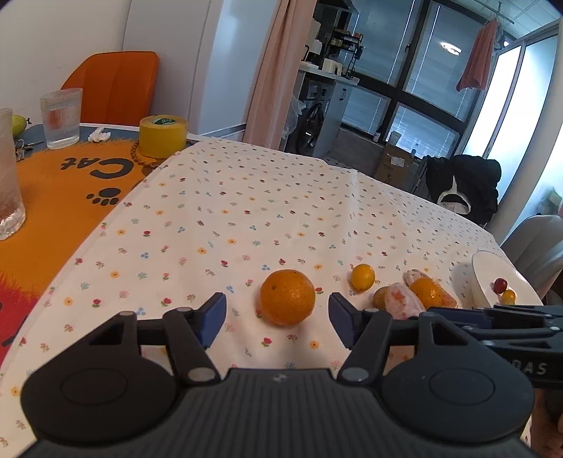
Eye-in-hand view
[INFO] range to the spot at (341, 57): 228.6 cm
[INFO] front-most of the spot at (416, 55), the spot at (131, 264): The spot at (131, 264)
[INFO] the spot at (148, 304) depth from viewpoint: 17.0 cm
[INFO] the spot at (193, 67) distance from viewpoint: 72.3 cm
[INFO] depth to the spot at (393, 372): 5.5 cm
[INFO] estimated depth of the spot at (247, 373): 5.7 cm
